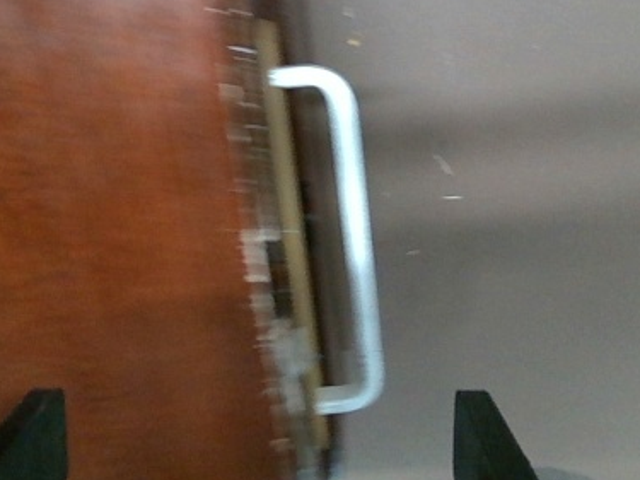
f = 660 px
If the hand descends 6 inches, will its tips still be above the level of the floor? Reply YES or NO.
YES.

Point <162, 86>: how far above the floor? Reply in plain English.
Point <162, 86> is 8.2 inches above the floor.

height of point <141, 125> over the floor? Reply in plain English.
Relative to the floor, the height of point <141, 125> is 8.2 inches.

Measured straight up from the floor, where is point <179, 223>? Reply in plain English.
Measured up from the floor, point <179, 223> is at 8.2 inches.

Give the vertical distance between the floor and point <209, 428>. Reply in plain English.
Measured up from the floor, point <209, 428> is at 8.2 inches.

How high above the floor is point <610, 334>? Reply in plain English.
Relative to the floor, the height of point <610, 334> is 0.0 inches.

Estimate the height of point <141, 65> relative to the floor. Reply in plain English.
Point <141, 65> is 8.2 inches above the floor.

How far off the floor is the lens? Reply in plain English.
The lens's height over the floor is 16.9 inches.

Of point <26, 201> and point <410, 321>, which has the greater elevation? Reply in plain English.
The one that's higher is point <26, 201>.

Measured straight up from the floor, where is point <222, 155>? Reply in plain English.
Point <222, 155> is 8.2 inches above the floor.

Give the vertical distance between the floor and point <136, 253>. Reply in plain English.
Relative to the floor, the height of point <136, 253> is 8.2 inches.

